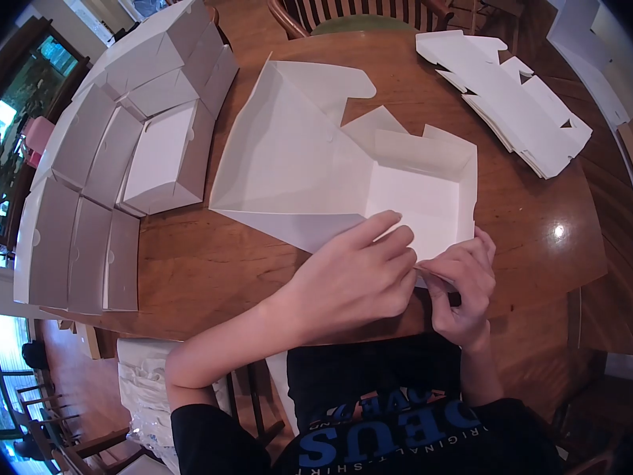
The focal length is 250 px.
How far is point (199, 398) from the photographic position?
219mm

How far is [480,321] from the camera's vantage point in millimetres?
180

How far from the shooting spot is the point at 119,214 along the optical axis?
1.001 feet

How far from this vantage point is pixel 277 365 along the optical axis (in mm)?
516

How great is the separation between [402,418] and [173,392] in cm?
28.8

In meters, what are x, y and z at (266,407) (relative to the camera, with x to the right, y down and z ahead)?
(-0.225, 0.751, 0.878)

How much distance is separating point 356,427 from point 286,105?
36.9cm

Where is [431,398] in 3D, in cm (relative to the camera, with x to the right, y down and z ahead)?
(16.6, 23.1, 26.8)

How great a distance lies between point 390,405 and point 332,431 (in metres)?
0.101

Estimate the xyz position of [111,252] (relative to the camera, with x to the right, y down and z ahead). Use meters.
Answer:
(-0.315, 0.020, 0.278)

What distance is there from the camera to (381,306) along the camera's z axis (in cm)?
16.3

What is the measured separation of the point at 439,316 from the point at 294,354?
36.9cm

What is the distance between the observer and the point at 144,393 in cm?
45.4

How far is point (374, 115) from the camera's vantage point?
241 millimetres

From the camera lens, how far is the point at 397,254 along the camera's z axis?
0.548ft

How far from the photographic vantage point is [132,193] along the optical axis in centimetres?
28.8
